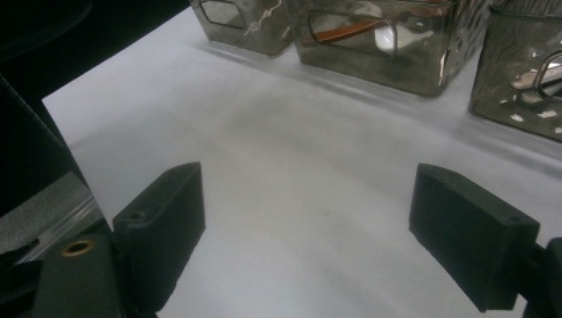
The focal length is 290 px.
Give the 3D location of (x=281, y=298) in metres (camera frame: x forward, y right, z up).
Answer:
(0.168, 0.001, -0.081)

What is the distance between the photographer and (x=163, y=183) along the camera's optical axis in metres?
0.081

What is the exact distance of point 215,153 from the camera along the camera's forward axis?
0.262 meters

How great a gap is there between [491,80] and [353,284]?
154 millimetres

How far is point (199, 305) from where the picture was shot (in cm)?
17.9

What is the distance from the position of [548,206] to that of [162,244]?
197 millimetres

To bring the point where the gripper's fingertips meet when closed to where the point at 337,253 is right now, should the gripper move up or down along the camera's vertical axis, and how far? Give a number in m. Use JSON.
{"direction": "down", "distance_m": 0.049}

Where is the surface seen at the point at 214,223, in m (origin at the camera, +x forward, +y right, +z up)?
(0.215, -0.049, -0.047)

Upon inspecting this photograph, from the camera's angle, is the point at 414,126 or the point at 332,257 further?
the point at 414,126

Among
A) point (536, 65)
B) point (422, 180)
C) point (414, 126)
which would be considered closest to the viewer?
point (422, 180)

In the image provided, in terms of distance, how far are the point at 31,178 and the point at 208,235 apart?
5.178ft

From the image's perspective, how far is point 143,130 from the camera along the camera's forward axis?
318 millimetres

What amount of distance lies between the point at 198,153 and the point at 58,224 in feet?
4.782

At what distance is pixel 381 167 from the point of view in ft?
0.666

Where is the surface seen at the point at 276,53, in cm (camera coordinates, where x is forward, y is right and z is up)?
(33.5, -0.4, 12.4)

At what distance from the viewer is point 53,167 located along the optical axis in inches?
53.49

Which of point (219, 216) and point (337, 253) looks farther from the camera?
point (219, 216)

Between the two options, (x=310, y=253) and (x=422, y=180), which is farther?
(x=310, y=253)

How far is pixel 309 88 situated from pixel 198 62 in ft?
0.587

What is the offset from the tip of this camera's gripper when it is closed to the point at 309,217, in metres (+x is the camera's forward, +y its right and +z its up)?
(0.083, 0.011, -0.031)

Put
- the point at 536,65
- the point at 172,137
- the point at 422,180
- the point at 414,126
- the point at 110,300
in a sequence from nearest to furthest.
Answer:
1. the point at 110,300
2. the point at 422,180
3. the point at 536,65
4. the point at 414,126
5. the point at 172,137

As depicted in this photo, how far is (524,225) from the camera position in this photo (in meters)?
0.062

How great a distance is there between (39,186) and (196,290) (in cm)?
162.3

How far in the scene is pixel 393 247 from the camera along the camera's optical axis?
168 mm

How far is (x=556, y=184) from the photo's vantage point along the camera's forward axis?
163 millimetres

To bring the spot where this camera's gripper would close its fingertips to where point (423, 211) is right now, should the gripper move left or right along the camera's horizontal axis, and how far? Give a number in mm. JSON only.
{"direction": "right", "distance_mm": 36}

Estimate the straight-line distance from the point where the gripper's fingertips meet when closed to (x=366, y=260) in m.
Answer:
0.086
